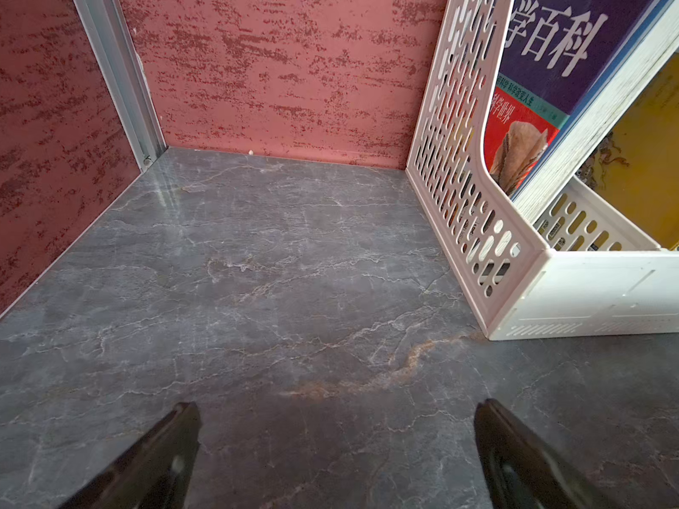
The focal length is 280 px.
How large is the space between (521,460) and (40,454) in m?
0.231

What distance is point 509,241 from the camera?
20.7cm

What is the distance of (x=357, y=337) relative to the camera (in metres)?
0.222

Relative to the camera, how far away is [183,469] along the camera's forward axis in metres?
0.086

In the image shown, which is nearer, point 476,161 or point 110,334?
point 110,334

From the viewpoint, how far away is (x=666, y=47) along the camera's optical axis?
0.568 feet

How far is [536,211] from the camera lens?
249 millimetres

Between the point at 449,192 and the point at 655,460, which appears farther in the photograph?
the point at 449,192

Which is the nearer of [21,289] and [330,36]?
[21,289]

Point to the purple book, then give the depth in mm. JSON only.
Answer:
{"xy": [551, 57], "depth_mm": 205}

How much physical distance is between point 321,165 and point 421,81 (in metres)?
0.166

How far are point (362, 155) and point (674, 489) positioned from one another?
0.417m

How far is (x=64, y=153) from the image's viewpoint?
305mm

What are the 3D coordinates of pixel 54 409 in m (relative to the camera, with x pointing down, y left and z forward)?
(0.087, 0.171, 0.170)

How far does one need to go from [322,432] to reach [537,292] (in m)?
0.164

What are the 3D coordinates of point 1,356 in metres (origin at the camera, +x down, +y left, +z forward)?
(0.063, 0.224, 0.188)

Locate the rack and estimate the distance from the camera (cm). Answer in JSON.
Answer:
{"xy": [461, 211], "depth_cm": 27.0}

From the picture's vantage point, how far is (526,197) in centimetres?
24.1

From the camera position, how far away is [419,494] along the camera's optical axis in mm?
160
